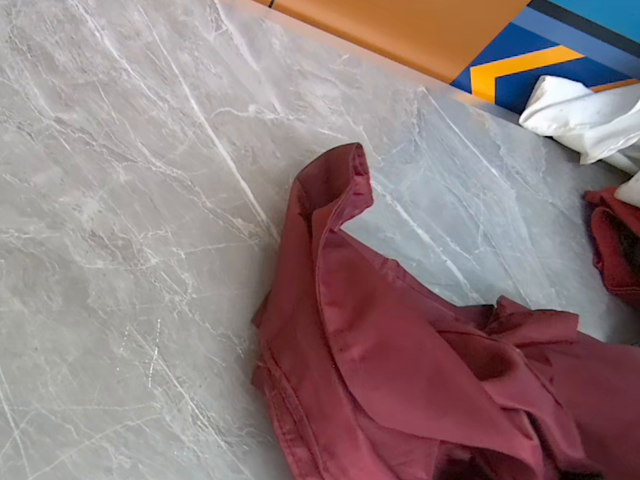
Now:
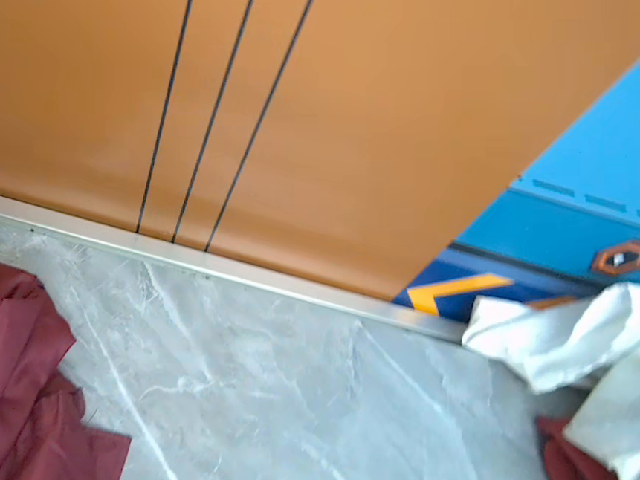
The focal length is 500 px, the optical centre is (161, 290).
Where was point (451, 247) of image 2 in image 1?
[532, 5]
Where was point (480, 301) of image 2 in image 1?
[542, 81]
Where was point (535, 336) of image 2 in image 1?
[596, 111]
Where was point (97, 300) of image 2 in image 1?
[166, 22]
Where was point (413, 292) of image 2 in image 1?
[475, 71]
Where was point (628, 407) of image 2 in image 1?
out of view
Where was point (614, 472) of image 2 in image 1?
out of view
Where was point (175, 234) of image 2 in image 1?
out of view
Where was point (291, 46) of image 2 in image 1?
out of view
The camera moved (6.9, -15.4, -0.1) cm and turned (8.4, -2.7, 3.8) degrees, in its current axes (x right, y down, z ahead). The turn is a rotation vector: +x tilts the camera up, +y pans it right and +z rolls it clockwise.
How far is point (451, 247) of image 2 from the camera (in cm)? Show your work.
Match in image 1: (532, 5)
Lens distortion: small, but non-square pixels can throw off triangulation
Depth ≈ 45.8 cm
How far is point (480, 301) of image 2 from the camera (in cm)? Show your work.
Match in image 1: (542, 81)
Lens distortion: small, but non-square pixels can throw off triangulation
Depth ≈ 48.7 cm
